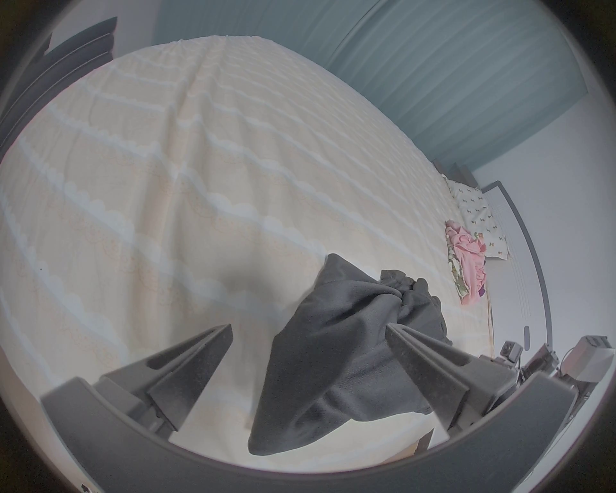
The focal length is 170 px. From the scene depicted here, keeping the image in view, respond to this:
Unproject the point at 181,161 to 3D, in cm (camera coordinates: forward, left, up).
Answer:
(12.9, 12.3, 8.4)

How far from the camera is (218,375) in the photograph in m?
0.095

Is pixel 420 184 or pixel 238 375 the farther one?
pixel 420 184

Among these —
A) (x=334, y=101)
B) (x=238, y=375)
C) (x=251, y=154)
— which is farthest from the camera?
(x=334, y=101)

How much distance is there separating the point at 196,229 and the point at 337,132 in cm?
35.1

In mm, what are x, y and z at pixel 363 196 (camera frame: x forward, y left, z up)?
(273, -99, 86)

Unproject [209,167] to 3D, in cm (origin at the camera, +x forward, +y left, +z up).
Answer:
(14.6, 9.9, 8.1)

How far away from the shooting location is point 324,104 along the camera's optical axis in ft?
1.193

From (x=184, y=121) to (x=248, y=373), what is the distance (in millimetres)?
270

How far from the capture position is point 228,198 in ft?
0.485

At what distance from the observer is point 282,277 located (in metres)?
0.151

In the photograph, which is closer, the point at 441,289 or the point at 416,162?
the point at 441,289

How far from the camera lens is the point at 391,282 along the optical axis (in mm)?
206

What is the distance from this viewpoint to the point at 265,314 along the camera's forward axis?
5.18 inches

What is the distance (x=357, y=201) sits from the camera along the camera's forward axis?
25.8cm

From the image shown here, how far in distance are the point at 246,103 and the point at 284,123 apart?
7.4 centimetres

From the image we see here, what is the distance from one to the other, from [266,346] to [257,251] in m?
0.081

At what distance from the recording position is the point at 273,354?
0.380 ft

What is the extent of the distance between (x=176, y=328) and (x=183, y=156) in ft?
0.494

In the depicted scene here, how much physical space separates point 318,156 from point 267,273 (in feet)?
0.673

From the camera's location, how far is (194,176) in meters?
0.129

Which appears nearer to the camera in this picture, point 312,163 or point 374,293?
point 374,293

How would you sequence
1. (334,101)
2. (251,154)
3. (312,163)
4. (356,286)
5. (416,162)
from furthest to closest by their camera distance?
(416,162), (334,101), (312,163), (251,154), (356,286)
